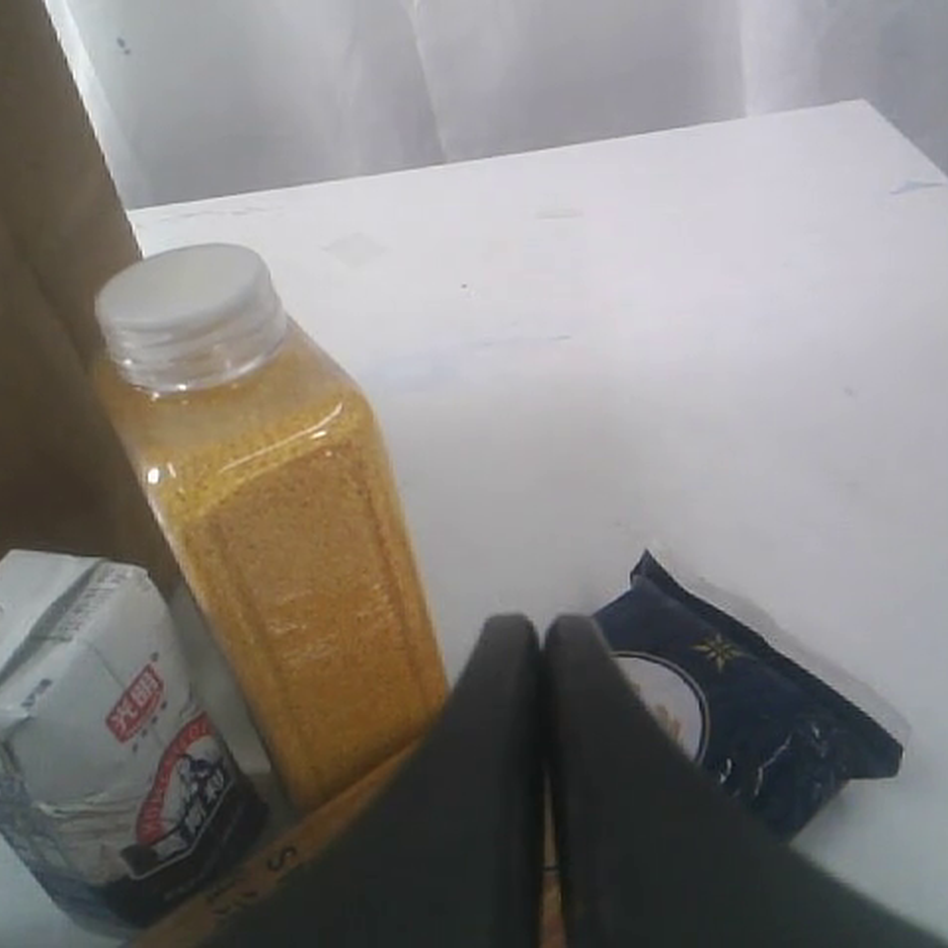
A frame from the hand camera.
I need the width of the bottle near (253, 443).
[A] 5.2 centimetres
[B] 3.5 centimetres
Answer:
[A] 5.2 centimetres
At what distance from the camera does the bottle near (253, 443) appear?
[A] 21.9 centimetres
[B] 10.0 centimetres
[C] 48.1 centimetres
[D] 4.6 centimetres
Answer:
[A] 21.9 centimetres
The bottle near (253, 443) length?
[A] 14.8 centimetres
[B] 9.4 centimetres
Answer:
[A] 14.8 centimetres
